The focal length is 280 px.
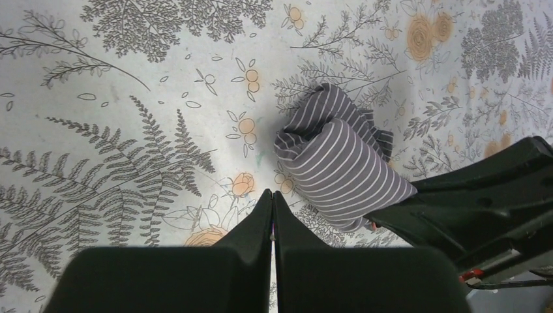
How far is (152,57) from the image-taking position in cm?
17.1

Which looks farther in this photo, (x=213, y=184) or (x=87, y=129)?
(x=213, y=184)

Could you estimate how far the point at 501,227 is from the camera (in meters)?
0.18

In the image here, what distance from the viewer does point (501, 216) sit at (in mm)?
181

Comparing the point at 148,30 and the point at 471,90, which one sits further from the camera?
the point at 471,90

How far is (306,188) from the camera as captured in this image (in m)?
0.21

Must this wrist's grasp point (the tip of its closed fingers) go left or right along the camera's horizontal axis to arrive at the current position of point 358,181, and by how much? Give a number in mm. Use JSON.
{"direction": "right", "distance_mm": 58}

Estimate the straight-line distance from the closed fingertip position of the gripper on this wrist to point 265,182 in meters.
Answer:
0.07

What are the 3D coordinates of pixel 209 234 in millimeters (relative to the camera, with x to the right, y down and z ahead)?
(-50, 55, 205)

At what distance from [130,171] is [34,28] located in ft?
0.29

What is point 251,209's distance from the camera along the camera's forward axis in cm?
21.9

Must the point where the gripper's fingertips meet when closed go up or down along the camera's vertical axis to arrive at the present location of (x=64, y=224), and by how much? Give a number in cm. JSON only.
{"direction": "down", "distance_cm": 1.9}

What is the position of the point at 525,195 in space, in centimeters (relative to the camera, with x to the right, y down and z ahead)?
(15.1, 2.2, 16.8)

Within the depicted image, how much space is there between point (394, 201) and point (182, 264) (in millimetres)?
198

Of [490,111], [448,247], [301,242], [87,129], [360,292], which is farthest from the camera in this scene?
[490,111]

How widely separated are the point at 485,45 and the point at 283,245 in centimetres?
41.1

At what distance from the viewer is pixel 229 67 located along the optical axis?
19.6cm

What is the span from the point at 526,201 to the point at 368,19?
18.6cm

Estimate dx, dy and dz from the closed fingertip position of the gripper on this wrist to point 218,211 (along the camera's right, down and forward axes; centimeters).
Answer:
(-4.1, 1.9, 5.7)

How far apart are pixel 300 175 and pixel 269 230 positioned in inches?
4.28

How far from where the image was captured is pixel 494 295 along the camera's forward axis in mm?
429

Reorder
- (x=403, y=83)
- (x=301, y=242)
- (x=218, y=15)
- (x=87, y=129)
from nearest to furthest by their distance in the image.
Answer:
(x=301, y=242), (x=87, y=129), (x=218, y=15), (x=403, y=83)

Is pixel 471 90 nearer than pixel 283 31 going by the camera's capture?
No

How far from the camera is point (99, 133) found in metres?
0.16

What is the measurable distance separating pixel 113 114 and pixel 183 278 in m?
0.17

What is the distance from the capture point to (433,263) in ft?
0.11

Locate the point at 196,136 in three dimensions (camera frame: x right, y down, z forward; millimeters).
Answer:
(-55, -16, 191)
